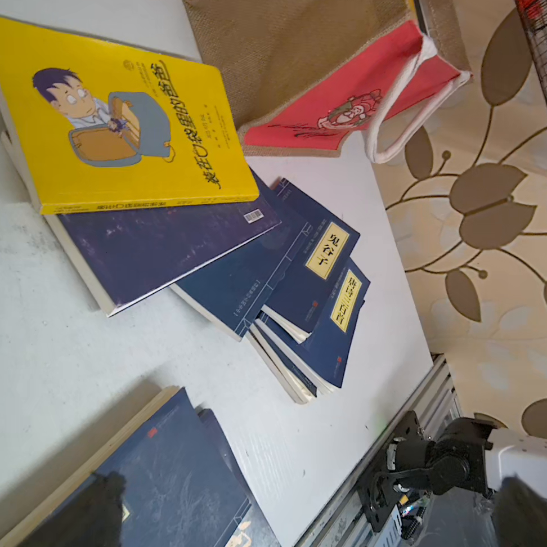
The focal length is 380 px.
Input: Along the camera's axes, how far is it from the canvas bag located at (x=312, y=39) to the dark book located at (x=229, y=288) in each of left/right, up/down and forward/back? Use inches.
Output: Left by 3.2 inches; down by 9.6 inches; back by 0.8 inches.
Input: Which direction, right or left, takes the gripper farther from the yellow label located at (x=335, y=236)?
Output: Left.
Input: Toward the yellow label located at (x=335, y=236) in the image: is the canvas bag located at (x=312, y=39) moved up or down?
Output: Down.
